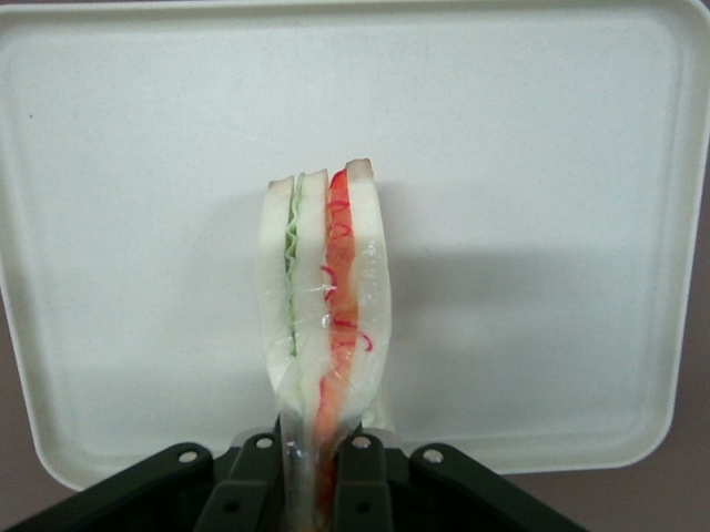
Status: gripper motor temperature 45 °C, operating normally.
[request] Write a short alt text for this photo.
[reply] A black gripper holds a clear-wrapped sandwich over a pale, empty tray.
[request] closest to cam between the point at (314, 174) and the tray near (533, 167)? Return JSON.
[reply] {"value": "point at (314, 174)"}
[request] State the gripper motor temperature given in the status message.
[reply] 45 °C
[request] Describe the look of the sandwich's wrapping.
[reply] Clear, shiny and wrinkled plastic
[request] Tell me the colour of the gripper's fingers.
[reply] The gripper's fingers are black.
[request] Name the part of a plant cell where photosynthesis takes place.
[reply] The chloroplast
[request] What's farther from the viewpoint: the point at (406, 31) or the point at (580, 420)? Return JSON.
[reply] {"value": "point at (580, 420)"}
